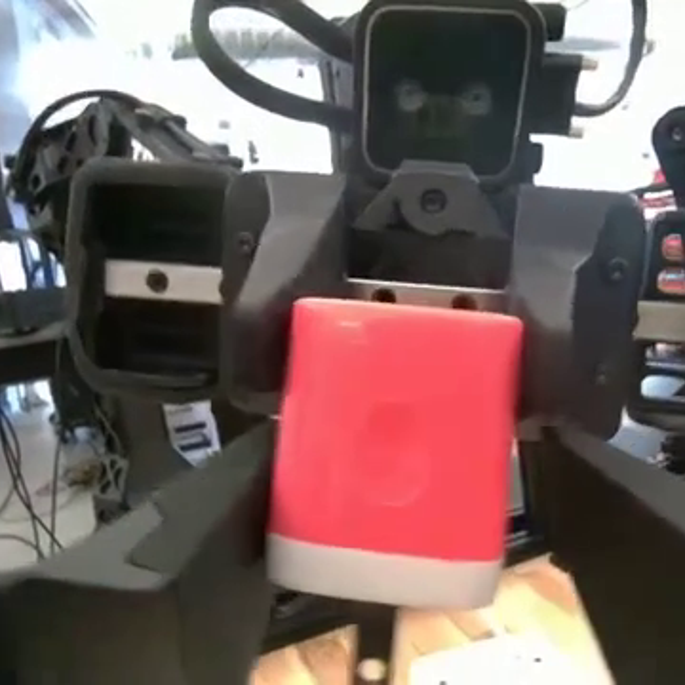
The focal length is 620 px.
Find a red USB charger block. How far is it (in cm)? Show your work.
Location: (392, 448)
Edges: (379, 602), (410, 307)
Size in the image = √((410 − 379)² + (602 − 307)²) = 297 px
Actual size ≈ 4.1 cm
Distance from the camera = focal length × actual size ÷ size in the image = 620 × 4.1 ÷ 297 = 8.6 cm
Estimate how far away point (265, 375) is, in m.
0.11
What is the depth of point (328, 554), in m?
0.09
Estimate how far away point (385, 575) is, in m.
0.08
